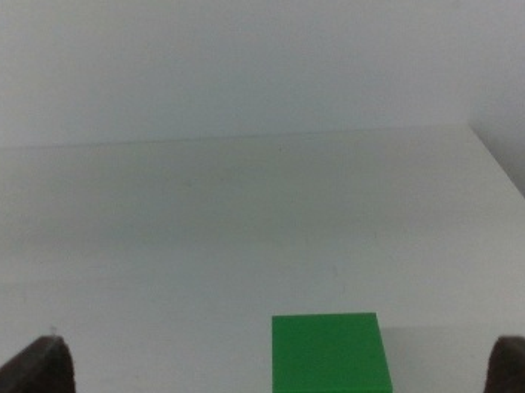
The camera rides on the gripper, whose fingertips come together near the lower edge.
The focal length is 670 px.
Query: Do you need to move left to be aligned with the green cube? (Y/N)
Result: N
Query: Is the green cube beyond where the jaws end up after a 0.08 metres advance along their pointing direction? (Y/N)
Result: Y
